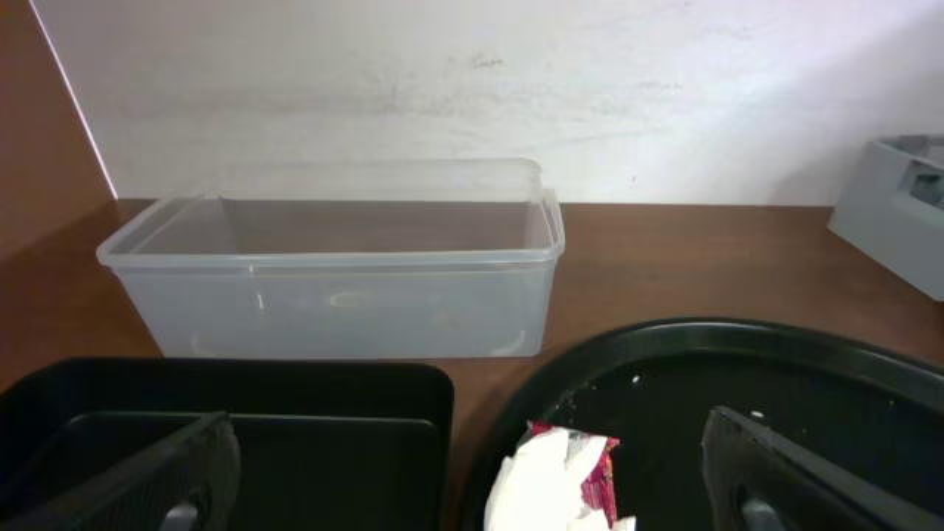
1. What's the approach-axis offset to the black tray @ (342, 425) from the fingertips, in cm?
Approximately 15.8 cm.
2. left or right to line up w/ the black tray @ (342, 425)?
Confirmed: left.
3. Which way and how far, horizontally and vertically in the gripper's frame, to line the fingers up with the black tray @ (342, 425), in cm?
Move 8.3 cm left and 15.3 cm down.
